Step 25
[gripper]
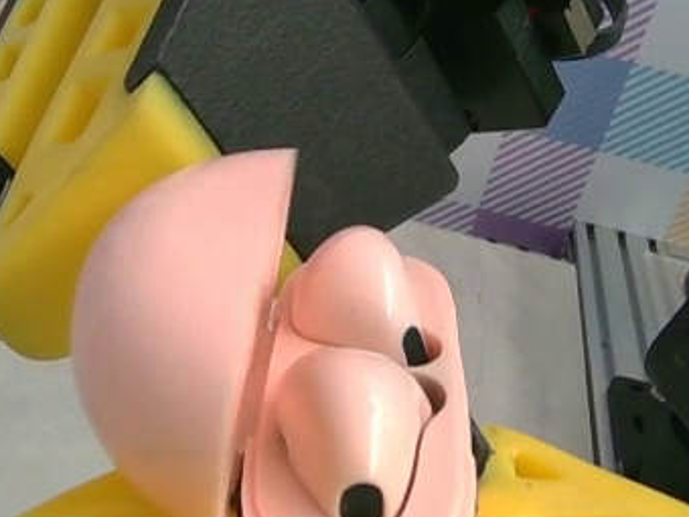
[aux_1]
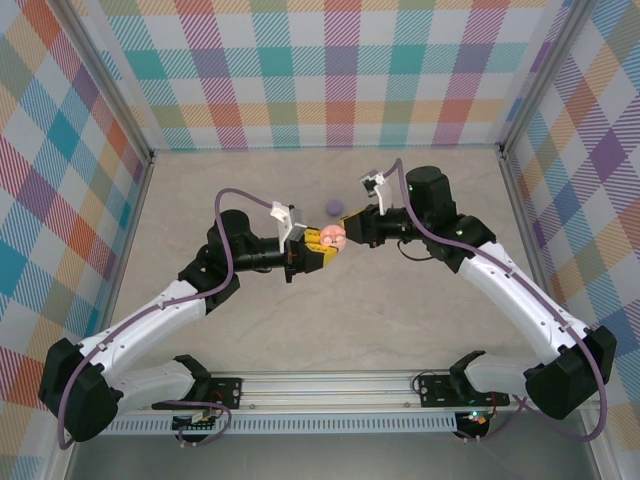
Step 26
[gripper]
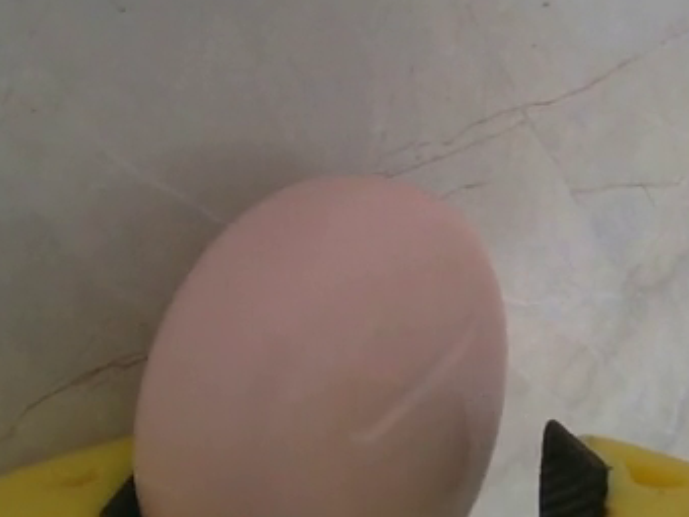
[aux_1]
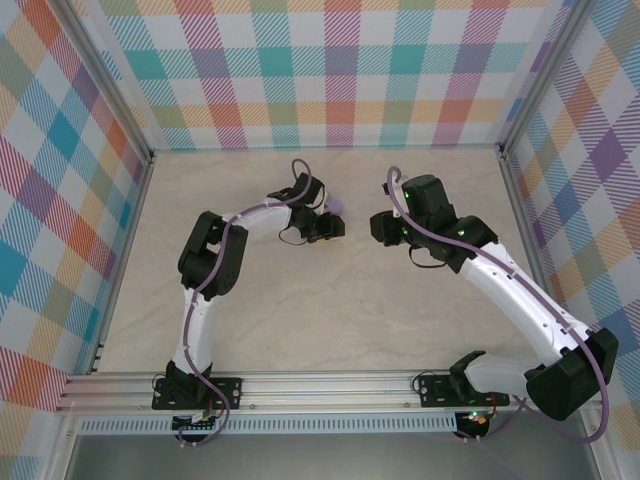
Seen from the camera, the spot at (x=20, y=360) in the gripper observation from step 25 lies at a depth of 496mm.
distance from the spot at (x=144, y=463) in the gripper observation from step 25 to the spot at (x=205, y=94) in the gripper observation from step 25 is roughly 46mm
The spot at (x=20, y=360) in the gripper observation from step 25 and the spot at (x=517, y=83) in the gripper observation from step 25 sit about 439mm from each other.
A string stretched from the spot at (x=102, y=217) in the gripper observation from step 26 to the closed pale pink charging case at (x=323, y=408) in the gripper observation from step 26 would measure 32mm.
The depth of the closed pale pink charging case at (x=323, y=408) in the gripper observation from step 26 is 72mm.
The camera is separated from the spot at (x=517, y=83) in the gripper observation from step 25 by 131mm.
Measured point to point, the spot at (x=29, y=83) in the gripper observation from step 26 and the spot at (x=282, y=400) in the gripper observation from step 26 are 40mm apart.
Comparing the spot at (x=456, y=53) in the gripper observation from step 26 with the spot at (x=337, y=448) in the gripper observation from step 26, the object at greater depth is the spot at (x=456, y=53) in the gripper observation from step 26.
